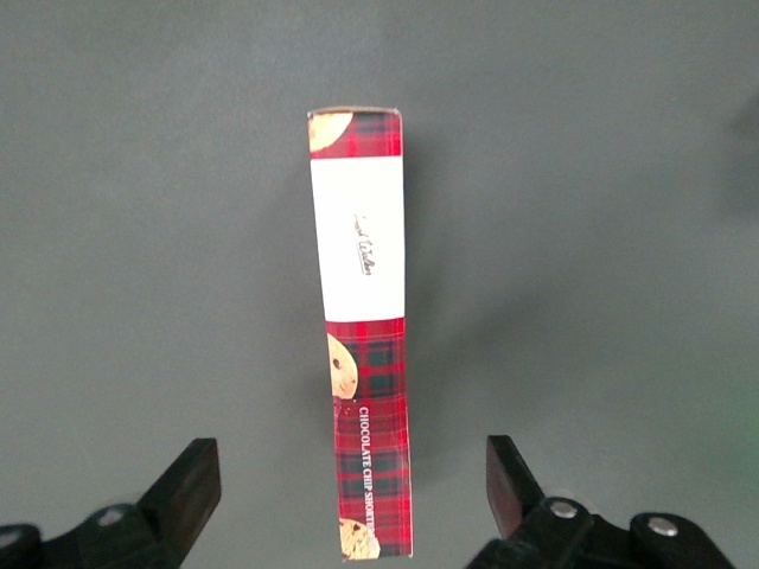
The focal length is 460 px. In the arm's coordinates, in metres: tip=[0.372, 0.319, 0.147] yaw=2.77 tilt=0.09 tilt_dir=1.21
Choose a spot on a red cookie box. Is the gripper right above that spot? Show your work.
Red cookie box: at (362, 320)
Spot straight below the gripper: (357, 364)
Error right in the picture ~ 0.003 m
Error up in the picture ~ 0.022 m
Picture right, in the arm's axes = (cos(yaw), sin(yaw)) = (cos(2.77), sin(2.77)) = (-0.932, 0.363)
Picture up, in the arm's axes = (-sin(yaw), cos(yaw)) = (-0.363, -0.932)
Move = error right * picture right + error up * picture up = 0.003 * (-0.932, 0.363) + 0.022 * (-0.363, -0.932) = (-0.011, -0.019) m
Goal = tip + move = (0.372, 0.319) + (-0.011, -0.019) = (0.361, 0.300) m
Distance to move = sqrt((-0.011)**2 + (-0.019)**2) = 0.022 m
Lined up (within 0.02 m)? 0.022 >= 0.02, so no
